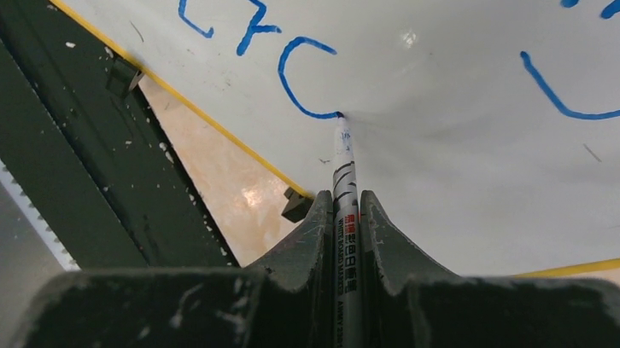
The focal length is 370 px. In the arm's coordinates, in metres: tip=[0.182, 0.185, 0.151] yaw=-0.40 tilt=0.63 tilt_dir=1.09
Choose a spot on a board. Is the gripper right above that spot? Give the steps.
Board: pixel (513, 61)
Where the gripper would land: (347, 156)
Gap right in the image ≈ 0.059 m
Gap up in the image ≈ 0.054 m
Image right, in the arm's axes = (cos(yaw), sin(yaw)) = (cos(-0.40), sin(-0.40)) = (0.921, -0.389)
Image up, in the arm's axes = (-sin(yaw), cos(yaw)) = (0.389, 0.921)
Move = gap right × image right + gap up × image up = 0.059 × (0.921, -0.389) + 0.054 × (0.389, 0.921) = (0.075, 0.027) m
Goal = tip + move = (0.182, 0.185) + (0.075, 0.027) = (0.257, 0.212) m
Length of the move = √(0.075² + 0.027²) = 0.080 m
Lined up (within 0.02 m)? 0.080 ≥ 0.02, so no
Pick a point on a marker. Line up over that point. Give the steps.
Marker: pixel (342, 166)
Where the gripper would land: (347, 156)
Gap right in the image ≈ -0.004 m
Gap up in the image ≈ 0.010 m, ignoring height (the point only appears below the landing spot because of the viewpoint)
Image right, in the arm's axes = (cos(yaw), sin(yaw)) = (cos(-0.40), sin(-0.40)) = (0.921, -0.389)
Image up, in the arm's axes = (-sin(yaw), cos(yaw)) = (0.389, 0.921)
Move = gap right × image right + gap up × image up = -0.004 × (0.921, -0.389) + 0.010 × (0.389, 0.921) = (0.000, 0.011) m
Goal = tip + move = (0.182, 0.185) + (0.000, 0.011) = (0.182, 0.196) m
Length of the move = √(0.000² + 0.011²) = 0.011 m
Lined up before moving (within 0.02 m)? 0.011 < 0.02, so yes
